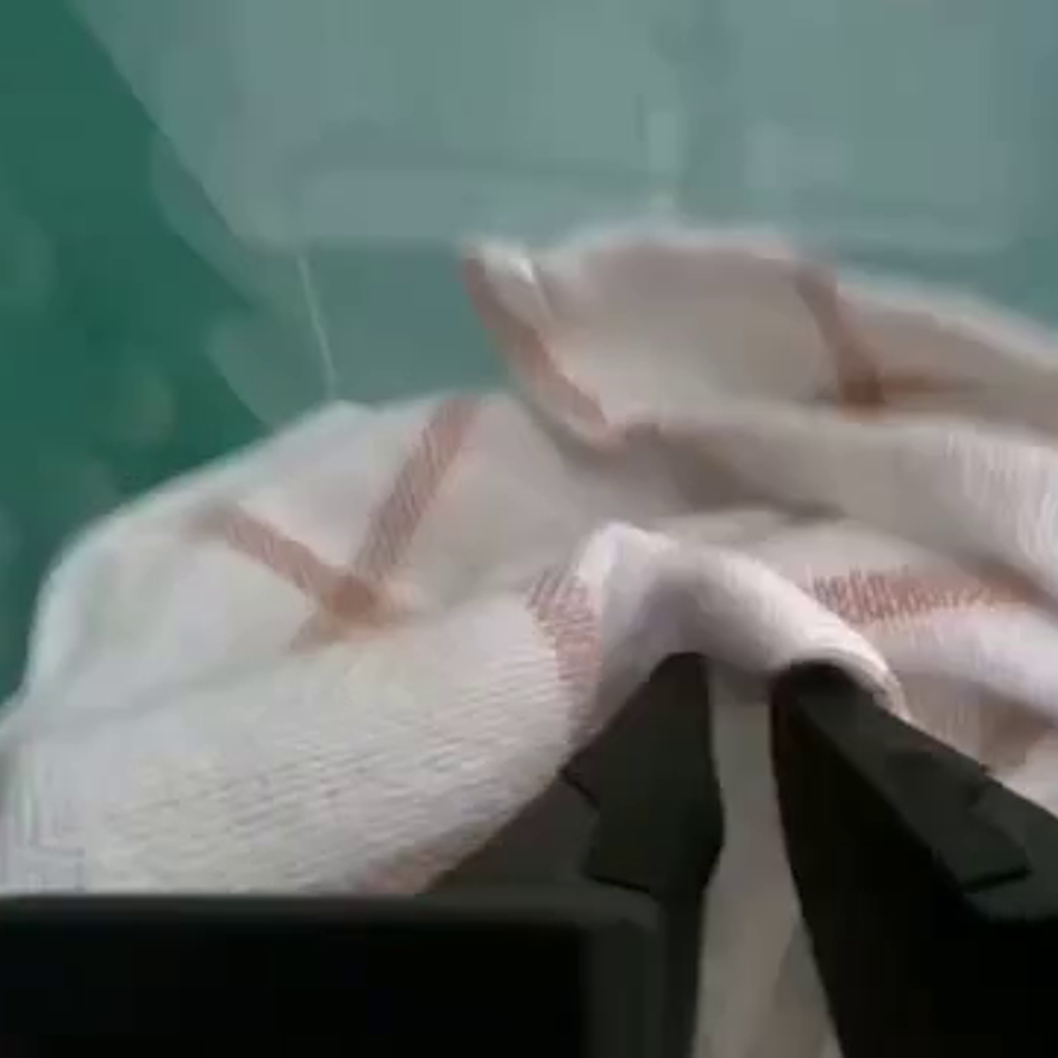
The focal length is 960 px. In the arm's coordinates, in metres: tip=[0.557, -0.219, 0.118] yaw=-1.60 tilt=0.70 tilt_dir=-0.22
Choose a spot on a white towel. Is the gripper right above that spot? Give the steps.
White towel: at (589, 589)
Going straight down, the gripper lands at: (755, 694)
Error right in the picture: about -0.019 m
Error up in the picture: about 0.010 m
Picture right, in the arm's axes = (cos(yaw), sin(yaw)) = (cos(-1.60), sin(-1.60)) = (-0.029, -1.000)
Picture up, in the arm's axes = (-sin(yaw), cos(yaw)) = (1.000, -0.029)
Move = error right * picture right + error up * picture up = -0.019 * (-0.029, -1.000) + 0.010 * (1.000, -0.029) = (0.011, 0.019) m
New position = tip + move = (0.557, -0.219) + (0.011, 0.019) = (0.568, -0.200) m
Length of the move = sqrt(0.011^2 + 0.019^2) = 0.022 m
Lined up (within 0.02 m)? 0.022 >= 0.02, so no
